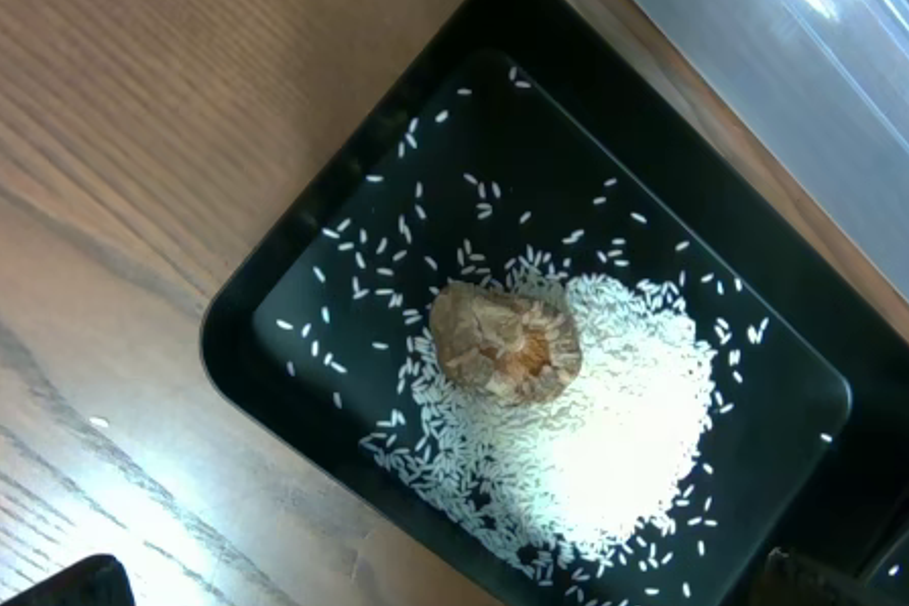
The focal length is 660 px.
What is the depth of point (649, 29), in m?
0.293
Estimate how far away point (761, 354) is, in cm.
30.8
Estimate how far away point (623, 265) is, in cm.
28.9
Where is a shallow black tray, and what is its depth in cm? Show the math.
Location: (550, 137)
Edge pixels: (337, 154), (859, 564)
Span in pixels = sqrt((859 - 337)^2 + (564 - 154)^2) = 664 px
True span ≈ 28.3 cm
Distance from the camera = focal length * true span / span in pixels = 660 * 28.3 / 664 = 28.1 cm
